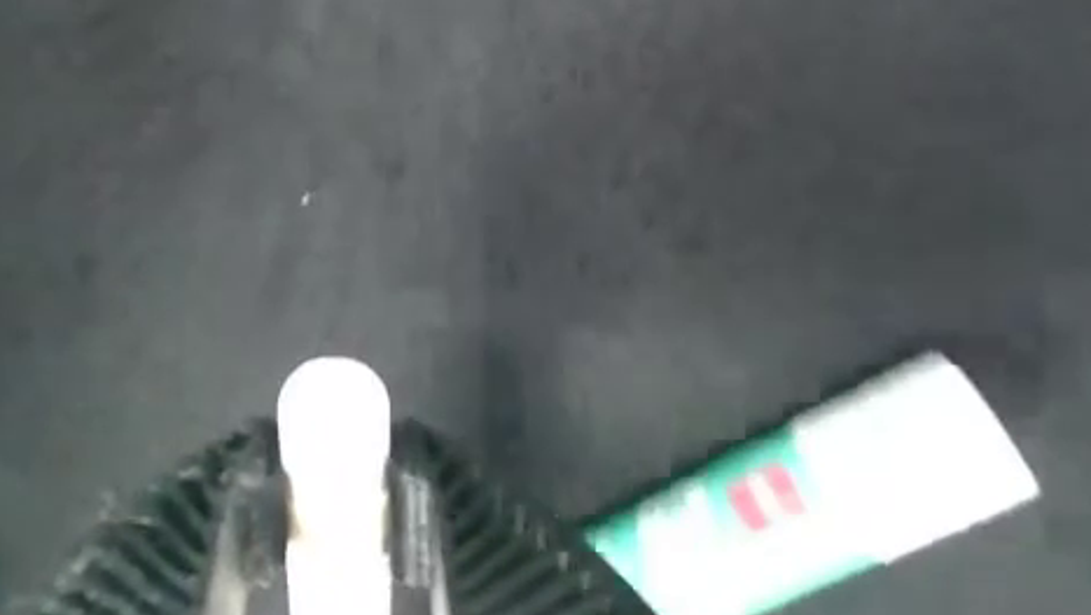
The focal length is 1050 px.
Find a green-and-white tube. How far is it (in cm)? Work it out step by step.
Position in the image: (807, 499)
Edges: (772, 431), (844, 575)
Size in the image = sqrt((844 - 772)**2 + (575 - 431)**2) = 161 px
True size ~ 2.1 cm
Depth = focal length * true size / size in the image = 1050 * 2.1 / 161 = 13.7 cm
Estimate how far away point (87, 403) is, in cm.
15.9
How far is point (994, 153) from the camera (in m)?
0.129
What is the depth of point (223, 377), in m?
0.155
